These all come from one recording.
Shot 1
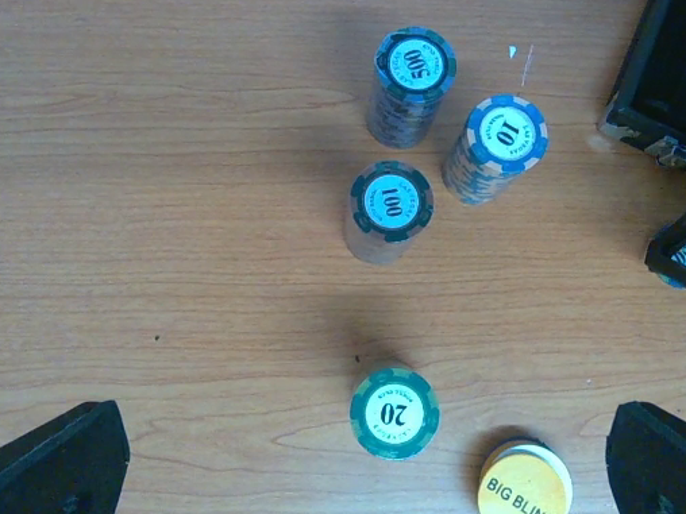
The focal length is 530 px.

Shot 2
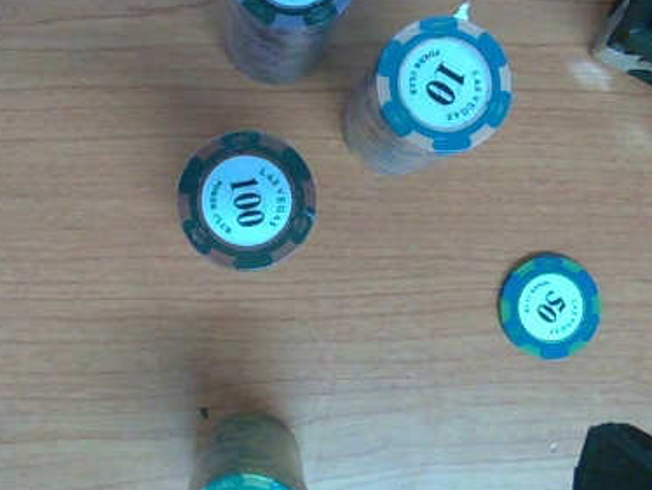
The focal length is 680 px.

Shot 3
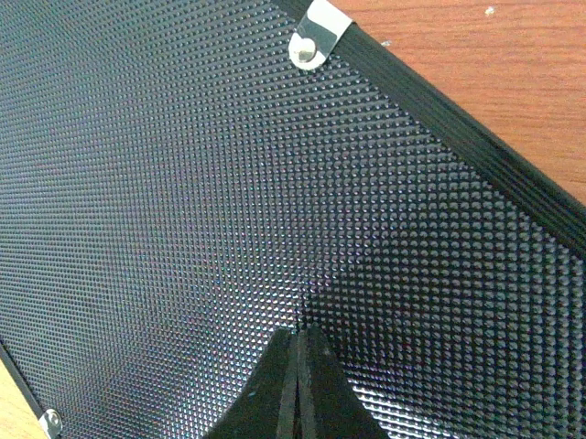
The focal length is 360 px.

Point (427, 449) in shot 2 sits 269 millimetres from the camera.
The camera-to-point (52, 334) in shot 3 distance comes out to 139 millimetres.
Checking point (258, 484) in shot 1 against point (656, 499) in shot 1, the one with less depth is point (656, 499) in shot 1.
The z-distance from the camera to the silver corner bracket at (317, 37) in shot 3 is 80 millimetres.
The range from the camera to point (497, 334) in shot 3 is 73 millimetres.
